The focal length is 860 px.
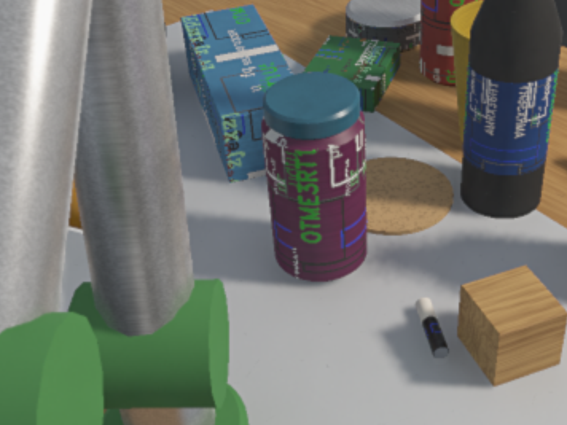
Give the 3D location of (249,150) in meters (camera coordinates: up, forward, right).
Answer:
(0.049, 0.675, -0.027)

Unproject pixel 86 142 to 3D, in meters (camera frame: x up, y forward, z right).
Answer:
(0.029, 0.359, -0.083)

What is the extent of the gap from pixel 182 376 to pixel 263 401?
13.1cm

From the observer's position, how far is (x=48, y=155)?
0.268 m

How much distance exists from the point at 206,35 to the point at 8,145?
523mm

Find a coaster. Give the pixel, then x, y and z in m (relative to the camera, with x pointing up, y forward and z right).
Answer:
(405, 196), at (0.012, 0.654, 0.093)

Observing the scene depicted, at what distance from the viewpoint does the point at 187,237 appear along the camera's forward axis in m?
0.399

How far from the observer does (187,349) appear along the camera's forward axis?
39.3cm

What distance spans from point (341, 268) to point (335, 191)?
2.59 inches

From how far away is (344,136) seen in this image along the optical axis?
522 mm

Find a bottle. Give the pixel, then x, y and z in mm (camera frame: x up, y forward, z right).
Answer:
(513, 66), at (95, 552, 149)

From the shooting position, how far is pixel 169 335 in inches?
15.53

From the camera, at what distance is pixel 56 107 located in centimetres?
27.1

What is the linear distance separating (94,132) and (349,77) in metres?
0.436

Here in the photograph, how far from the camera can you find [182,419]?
0.430 m

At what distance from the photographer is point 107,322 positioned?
0.398m
